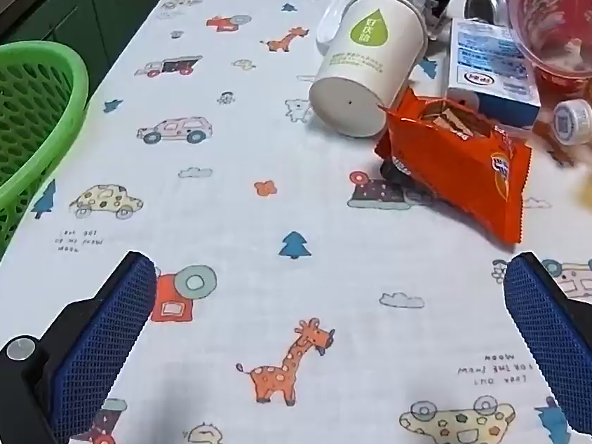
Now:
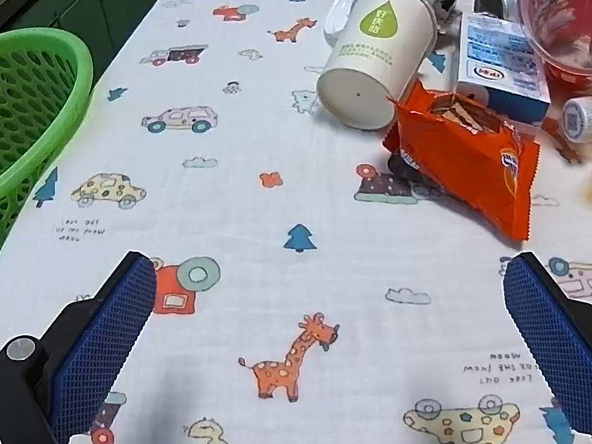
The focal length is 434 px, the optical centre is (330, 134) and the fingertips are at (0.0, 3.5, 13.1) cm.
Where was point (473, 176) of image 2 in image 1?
[464, 181]
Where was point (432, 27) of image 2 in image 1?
[422, 33]
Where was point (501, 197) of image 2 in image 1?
[493, 201]
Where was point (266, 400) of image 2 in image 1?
[263, 404]
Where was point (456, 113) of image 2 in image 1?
[447, 119]
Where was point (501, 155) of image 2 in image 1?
[492, 159]
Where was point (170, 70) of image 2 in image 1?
[165, 81]
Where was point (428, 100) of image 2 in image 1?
[419, 107]
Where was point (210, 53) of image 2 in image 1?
[203, 64]
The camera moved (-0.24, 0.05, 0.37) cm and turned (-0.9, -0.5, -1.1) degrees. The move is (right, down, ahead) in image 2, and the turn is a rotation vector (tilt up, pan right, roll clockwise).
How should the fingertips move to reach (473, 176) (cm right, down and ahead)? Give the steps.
Match in image 1: (464, 181)
Lens distortion: small
With the camera's turn undone = (464, 181) rotated by (0.9, 0.5, 1.1) degrees = (467, 177)
Parallax in x = 467 - 473 = -6 px, too small to triangulate
Depth by eye ≈ 22.2 cm
Right of the camera ≈ 7.6 cm
Down from the camera ≈ 2.3 cm
Offset = (right, down, depth) - fingertips = (7.6, 2.3, 22.2) - (0.0, 3.5, 13.1) = (7.6, -1.2, 9.1) cm
Between the fingers? no
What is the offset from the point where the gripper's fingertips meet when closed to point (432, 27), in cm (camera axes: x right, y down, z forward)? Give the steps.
Match in image 1: (422, 33)
Lens distortion: small
With the camera's turn undone = (422, 33) rotated by (0.9, 0.5, 1.1) degrees = (428, 27)
Parallax in x = 428 - 432 = -4 px, too small to triangulate
Depth by eye ≈ 29.5 cm
Right of the camera ≈ 7.2 cm
Down from the camera ≈ -7.6 cm
Offset = (right, down, depth) - fingertips = (7.2, -7.6, 29.5) - (0.0, 3.5, 13.1) = (7.2, -11.1, 16.4) cm
Between the fingers? no
